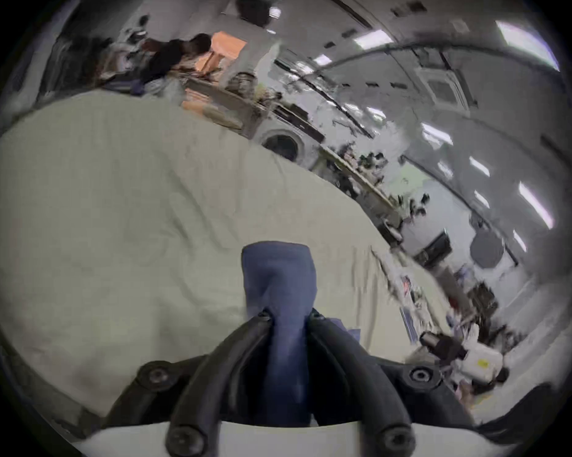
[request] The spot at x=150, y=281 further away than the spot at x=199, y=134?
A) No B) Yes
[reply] A
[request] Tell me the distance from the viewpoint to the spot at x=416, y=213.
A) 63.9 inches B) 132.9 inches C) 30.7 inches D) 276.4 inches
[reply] B
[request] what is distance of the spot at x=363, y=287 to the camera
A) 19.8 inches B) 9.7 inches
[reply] A
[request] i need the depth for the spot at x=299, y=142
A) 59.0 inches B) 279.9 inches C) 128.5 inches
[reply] A
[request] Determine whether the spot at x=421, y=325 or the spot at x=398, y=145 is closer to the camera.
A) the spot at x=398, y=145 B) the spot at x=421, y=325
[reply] B
